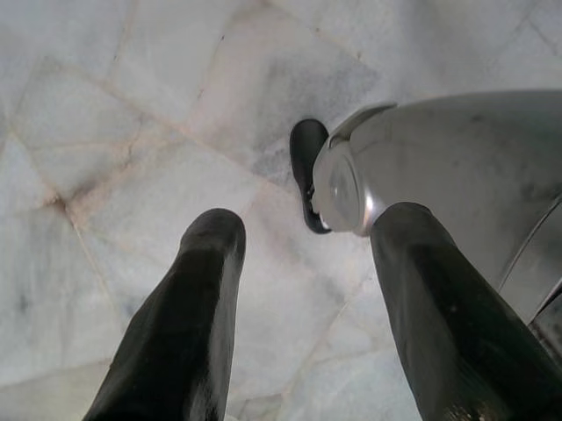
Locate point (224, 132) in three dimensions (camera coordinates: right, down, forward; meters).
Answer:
(-0.097, -0.130, 0.587)

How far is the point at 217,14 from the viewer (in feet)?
1.80

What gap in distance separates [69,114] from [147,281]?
0.31 meters

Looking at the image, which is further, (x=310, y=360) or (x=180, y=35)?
(x=310, y=360)

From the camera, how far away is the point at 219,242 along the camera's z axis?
0.08 meters

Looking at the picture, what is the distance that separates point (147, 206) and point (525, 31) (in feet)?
2.24

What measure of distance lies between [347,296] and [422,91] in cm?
37.6

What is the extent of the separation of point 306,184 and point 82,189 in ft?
1.25

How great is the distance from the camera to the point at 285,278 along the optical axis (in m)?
0.64

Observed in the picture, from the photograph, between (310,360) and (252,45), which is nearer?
(252,45)

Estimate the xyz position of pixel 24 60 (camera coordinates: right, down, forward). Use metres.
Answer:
(-0.412, -0.239, 0.566)

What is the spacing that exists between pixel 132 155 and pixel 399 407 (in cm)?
69.5

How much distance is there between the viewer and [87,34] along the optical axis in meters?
0.56

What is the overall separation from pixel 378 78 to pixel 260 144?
218 mm

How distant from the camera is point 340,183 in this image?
283mm

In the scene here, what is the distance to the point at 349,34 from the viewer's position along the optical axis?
55.9cm

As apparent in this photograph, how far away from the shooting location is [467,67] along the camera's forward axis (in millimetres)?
576

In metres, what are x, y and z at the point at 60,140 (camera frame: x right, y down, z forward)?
(-0.371, -0.117, 0.590)

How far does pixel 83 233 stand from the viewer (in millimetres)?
622

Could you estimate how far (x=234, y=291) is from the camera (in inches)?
3.38
